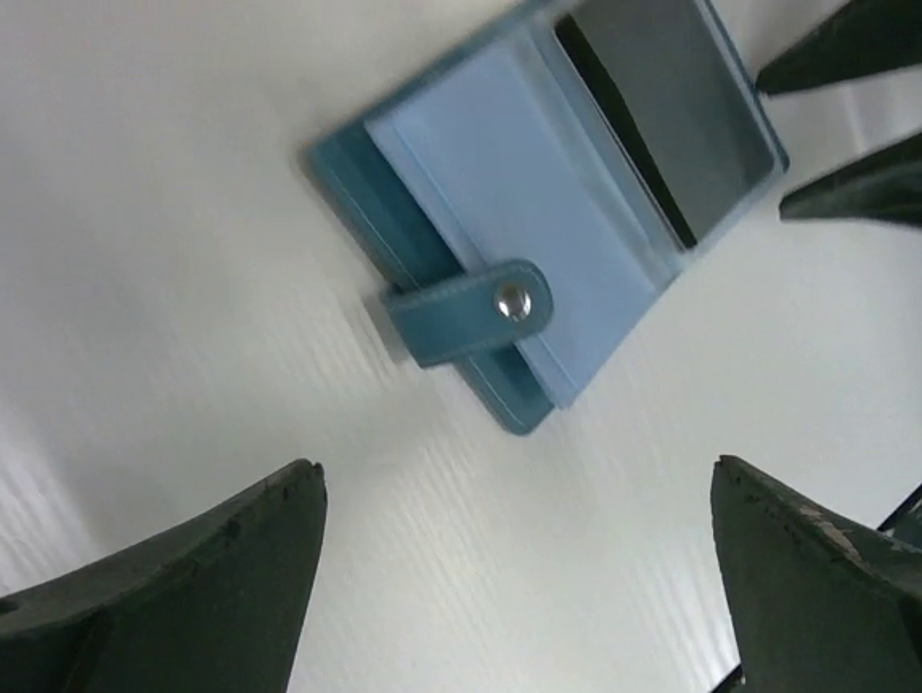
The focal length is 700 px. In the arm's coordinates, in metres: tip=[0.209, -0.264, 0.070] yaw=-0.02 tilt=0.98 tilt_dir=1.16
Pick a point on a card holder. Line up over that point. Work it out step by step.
Card holder: pixel (530, 208)
Spot straight below the gripper: (412, 449)
Gap right in the picture ≈ 0.036 m
Gap up in the picture ≈ 0.072 m
Picture right, in the arm's axes = (cos(yaw), sin(yaw)) = (cos(-0.02), sin(-0.02)) = (1.000, -0.020)
Picture up, in the arm's axes = (-sin(yaw), cos(yaw)) = (0.020, 1.000)
Move = gap right · picture right + gap up · picture up = 0.036 · (1.000, -0.020) + 0.072 · (0.020, 1.000) = (0.037, 0.071) m
New position = tip + move = (0.209, -0.264) + (0.037, 0.071) = (0.246, -0.193) m
Distance to move = √(0.037² + 0.071²) = 0.080 m
Lined up already (within 0.02 m)? 0.080 ≥ 0.02, so no
